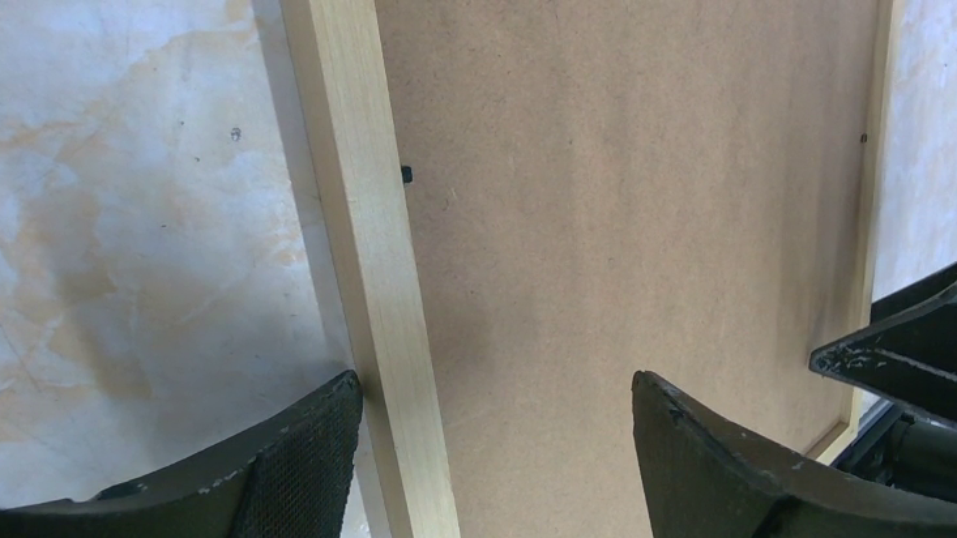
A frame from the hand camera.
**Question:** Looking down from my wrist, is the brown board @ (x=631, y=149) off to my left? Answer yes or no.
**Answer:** No

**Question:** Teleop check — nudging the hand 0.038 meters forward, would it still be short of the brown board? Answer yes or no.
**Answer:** Yes

